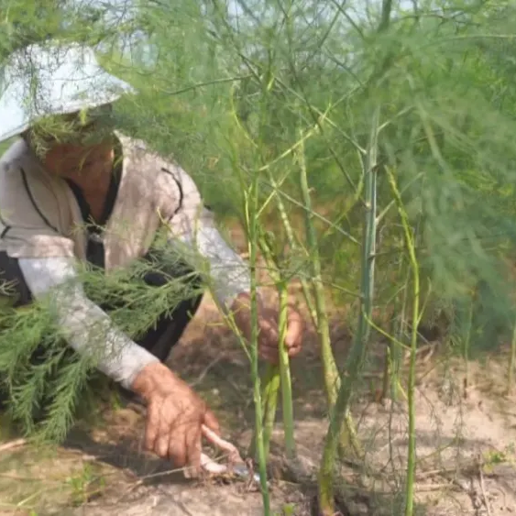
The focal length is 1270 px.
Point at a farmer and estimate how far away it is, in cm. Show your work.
Position in the image: (105, 233)
Edges: (14, 57), (197, 471)
Size in the image = √((197 − 14)² + (471 − 57)²) = 453 px
Actual size ≈ 107.9 cm
Depth = focal length × actual size ÷ size in the image = 1270 × 107.9 ÷ 453 = 302.5 cm
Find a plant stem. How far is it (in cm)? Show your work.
Position in the image: (323, 310)
Edges: (298, 150), (353, 453)
Size in the image = √((353 − 298)² + (453 − 150)²) = 308 px
Actual size ≈ 66.3 cm
Depth = focal length × actual size ÷ size in the image = 1270 × 66.3 ÷ 308 = 273.4 cm
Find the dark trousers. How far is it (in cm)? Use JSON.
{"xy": [18, 296], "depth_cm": 309.5}
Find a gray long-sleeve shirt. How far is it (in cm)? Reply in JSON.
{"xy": [124, 237], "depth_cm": 311.5}
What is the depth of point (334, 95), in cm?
248.4
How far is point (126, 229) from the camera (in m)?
3.108
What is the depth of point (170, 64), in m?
2.670
